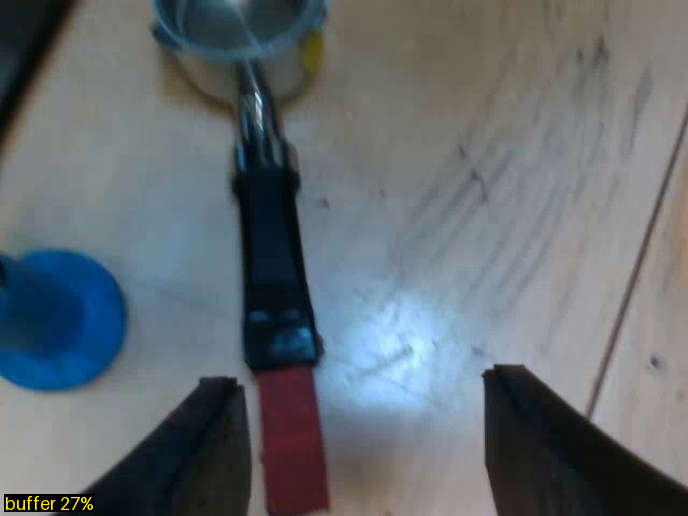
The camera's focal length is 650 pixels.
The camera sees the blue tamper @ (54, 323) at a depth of 21.1 centimetres.
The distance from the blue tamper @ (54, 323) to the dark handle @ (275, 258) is 7.5 centimetres.
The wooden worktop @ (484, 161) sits 26.4 centimetres from the camera.
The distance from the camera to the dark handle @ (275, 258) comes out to 23.2 centimetres.
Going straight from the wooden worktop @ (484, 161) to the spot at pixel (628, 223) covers 6.2 centimetres.
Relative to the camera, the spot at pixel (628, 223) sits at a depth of 26.2 centimetres.
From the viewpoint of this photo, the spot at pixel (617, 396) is 24.7 centimetres away.
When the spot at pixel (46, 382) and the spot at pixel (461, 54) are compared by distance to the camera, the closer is the spot at pixel (46, 382).
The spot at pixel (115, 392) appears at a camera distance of 24.1 centimetres.
